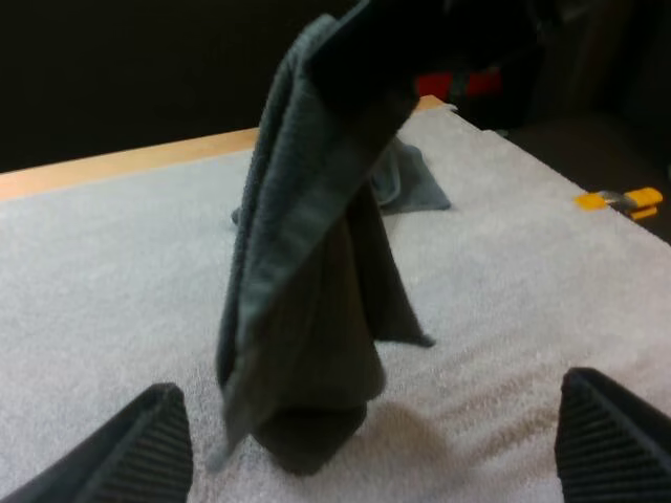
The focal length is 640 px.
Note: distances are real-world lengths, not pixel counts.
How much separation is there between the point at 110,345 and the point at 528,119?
1.313 metres

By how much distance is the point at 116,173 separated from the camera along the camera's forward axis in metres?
0.756

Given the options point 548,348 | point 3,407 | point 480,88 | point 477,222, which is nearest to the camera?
point 3,407

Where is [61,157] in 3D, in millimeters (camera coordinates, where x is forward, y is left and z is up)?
(1073, 481, 175)

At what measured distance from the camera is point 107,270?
24.28 inches

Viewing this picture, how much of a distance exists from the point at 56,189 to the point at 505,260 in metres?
0.503

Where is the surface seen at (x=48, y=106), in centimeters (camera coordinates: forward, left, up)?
(101.7, 47.5, 24.7)

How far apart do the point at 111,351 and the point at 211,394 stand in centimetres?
9.7

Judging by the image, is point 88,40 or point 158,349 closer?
point 158,349

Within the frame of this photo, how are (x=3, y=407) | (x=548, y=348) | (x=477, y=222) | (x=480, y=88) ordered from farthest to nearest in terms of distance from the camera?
(x=480, y=88) → (x=477, y=222) → (x=548, y=348) → (x=3, y=407)

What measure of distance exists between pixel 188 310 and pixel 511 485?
31.3cm

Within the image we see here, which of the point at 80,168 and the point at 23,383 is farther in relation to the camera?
the point at 80,168

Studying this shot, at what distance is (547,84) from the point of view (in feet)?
5.111

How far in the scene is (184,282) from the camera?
2.017 ft

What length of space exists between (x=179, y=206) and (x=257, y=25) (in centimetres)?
52.5

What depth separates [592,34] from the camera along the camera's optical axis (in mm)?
1416

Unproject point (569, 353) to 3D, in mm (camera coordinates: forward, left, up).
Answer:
(590, -202, -84)

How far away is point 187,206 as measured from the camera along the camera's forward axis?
28.02 inches

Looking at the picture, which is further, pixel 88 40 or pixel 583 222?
pixel 88 40

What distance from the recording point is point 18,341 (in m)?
0.537

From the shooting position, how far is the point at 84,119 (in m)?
1.057

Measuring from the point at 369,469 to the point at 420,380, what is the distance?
10.1 cm

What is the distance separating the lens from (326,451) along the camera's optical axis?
456mm
